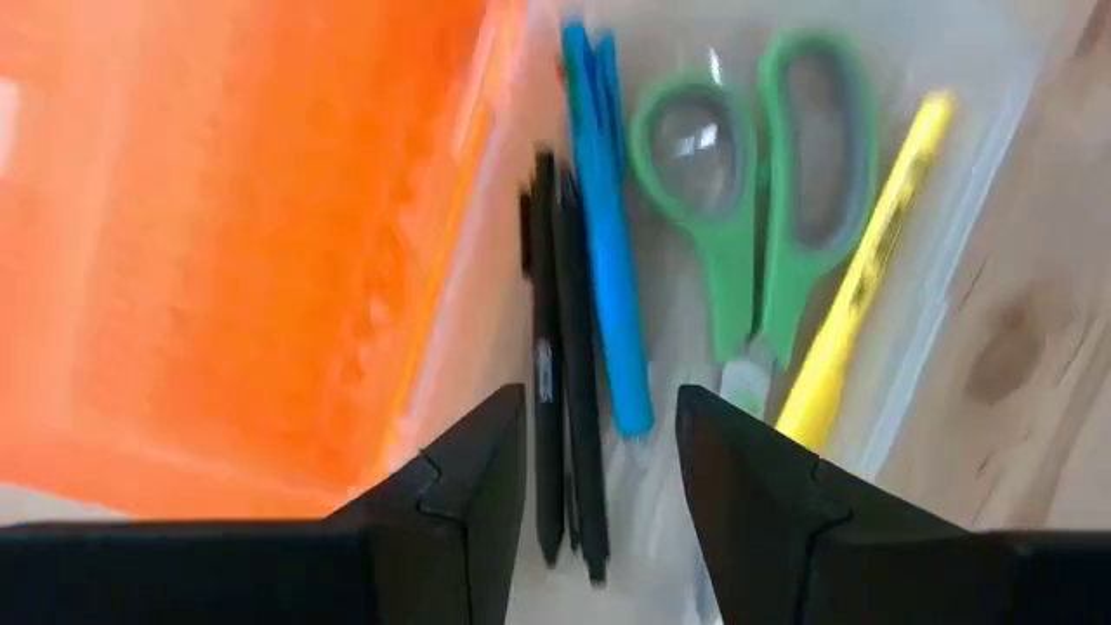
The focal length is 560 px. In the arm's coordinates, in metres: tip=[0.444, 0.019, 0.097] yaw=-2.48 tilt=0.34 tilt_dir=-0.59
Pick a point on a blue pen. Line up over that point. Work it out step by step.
Blue pen: pixel (604, 261)
Going straight down, the gripper lands at: (617, 369)
Gap right in the picture ≈ -0.004 m
Gap up in the picture ≈ 0.035 m
Picture right, in the arm's axes = (cos(yaw), sin(yaw)) = (cos(-2.48), sin(-2.48)) = (-0.789, -0.614)
Picture up, in the arm's axes = (-sin(yaw), cos(yaw)) = (0.614, -0.789)
Move = gap right × picture right + gap up × picture up = -0.004 × (-0.789, -0.614) + 0.035 × (0.614, -0.789) = (0.025, -0.025) m
New position = tip + move = (0.444, 0.019) + (0.025, -0.025) = (0.469, -0.006) m
Distance to move = √(0.025² + (-0.025)²) = 0.035 m
Lined up before the move (within 0.02 m)? 0.035 ≥ 0.02, so no
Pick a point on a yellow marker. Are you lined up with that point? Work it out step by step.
Yellow marker: pixel (861, 261)
Going straight down, the gripper lands at: (617, 369)
Gap right in the picture ≈ 0.076 m
Gap up in the picture ≈ 0.034 m
Picture right, in the arm's axes = (cos(yaw), sin(yaw)) = (cos(-2.48), sin(-2.48)) = (-0.789, -0.614)
Picture up, in the arm's axes = (-sin(yaw), cos(yaw)) = (0.614, -0.789)
Move = gap right × picture right + gap up × picture up = 0.076 × (-0.789, -0.614) + 0.034 × (0.614, -0.789) = (-0.039, -0.073) m
New position = tip + move = (0.444, 0.019) + (-0.039, -0.073) = (0.405, -0.054) m
Distance to move = √((-0.039)² + (-0.073)²) = 0.083 m
Lined up (within 0.02 m)? 0.083 ≥ 0.02, so no
